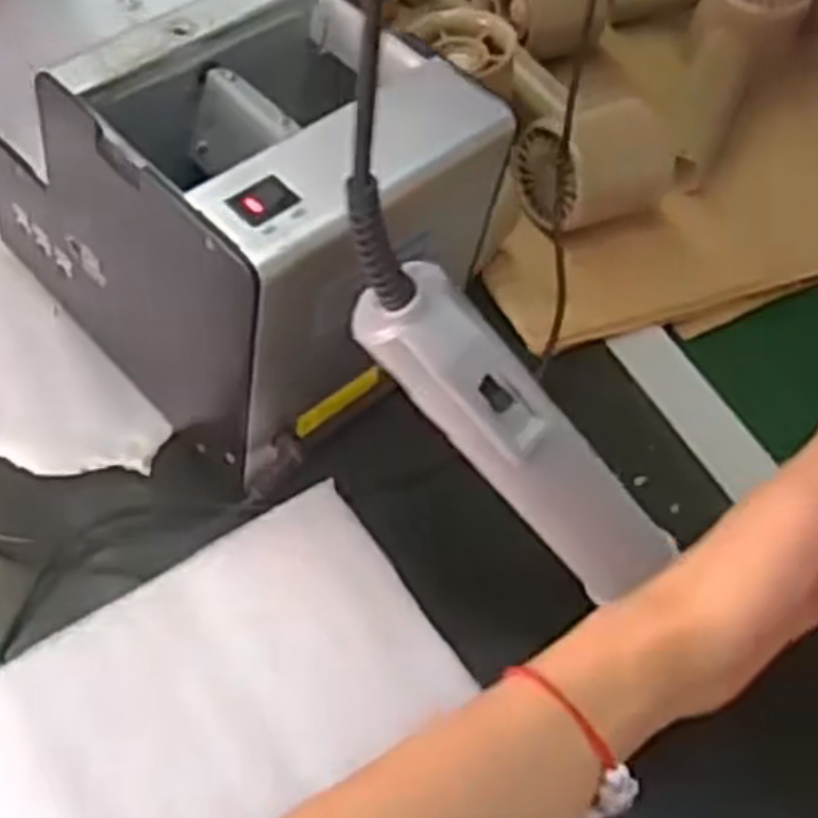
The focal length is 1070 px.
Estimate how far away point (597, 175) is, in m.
0.510
